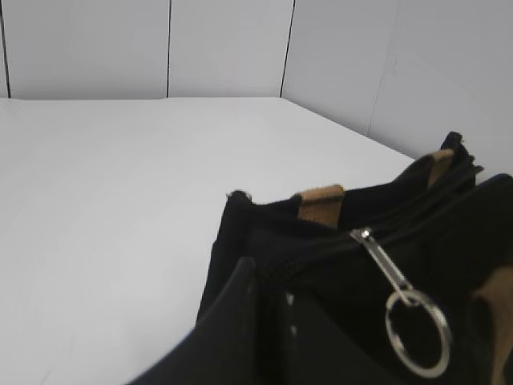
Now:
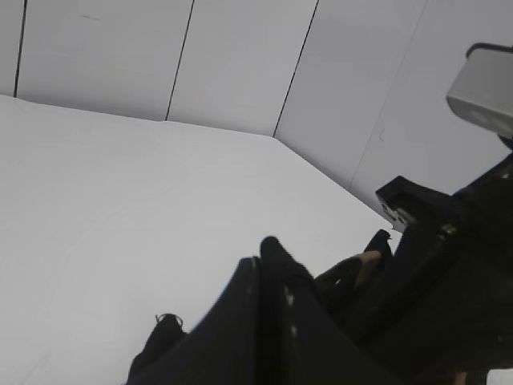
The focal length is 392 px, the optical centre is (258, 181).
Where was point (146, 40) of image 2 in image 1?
[128, 12]
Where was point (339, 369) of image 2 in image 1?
on the gripper
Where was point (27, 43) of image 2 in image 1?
out of view
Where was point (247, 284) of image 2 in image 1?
on the gripper
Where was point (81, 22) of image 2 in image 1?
out of view
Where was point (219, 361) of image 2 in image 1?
on the gripper
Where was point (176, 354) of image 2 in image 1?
on the gripper
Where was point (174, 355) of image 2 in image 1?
on the gripper
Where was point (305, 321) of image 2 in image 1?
on the gripper
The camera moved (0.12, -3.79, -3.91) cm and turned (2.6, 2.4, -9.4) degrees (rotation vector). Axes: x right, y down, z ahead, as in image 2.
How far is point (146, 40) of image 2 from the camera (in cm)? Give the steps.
In image 1: (128, 12)
Lens distortion: small
Without the rotation = (128, 12) rotated by (-2.6, -2.4, 9.4) degrees = (140, 11)
Shift in y = 11 − 40 = -29 px
Pixels from centre = 11 − 181 = -170 px
Depth = (focal length × move down − pixels from centre × move ahead) ÷ shift = (392 × (-3.79) − (-170) × (-3.91)) ÷ (-29) = (-1485.68 − 664.7) ÷ (-29) = -2150.38 ÷ (-29) = 74.2 cm
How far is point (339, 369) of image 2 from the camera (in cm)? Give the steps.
In image 1: it moves with the camera, so can't triangulate
Estimated depth ≈ 6.6 cm
